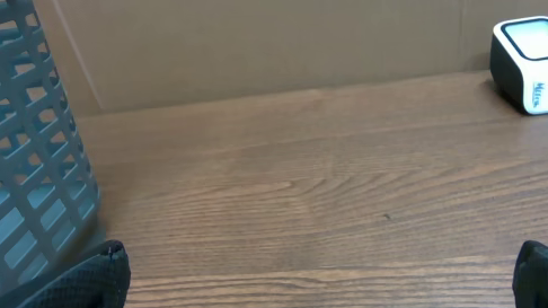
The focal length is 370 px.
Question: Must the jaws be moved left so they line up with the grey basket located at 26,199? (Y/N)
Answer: Y

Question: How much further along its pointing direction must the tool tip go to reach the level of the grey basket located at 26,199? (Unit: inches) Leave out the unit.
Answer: 6.1

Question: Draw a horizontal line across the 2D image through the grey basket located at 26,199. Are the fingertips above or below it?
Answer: below

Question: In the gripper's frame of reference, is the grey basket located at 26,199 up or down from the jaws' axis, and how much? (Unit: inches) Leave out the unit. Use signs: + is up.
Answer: -3.7

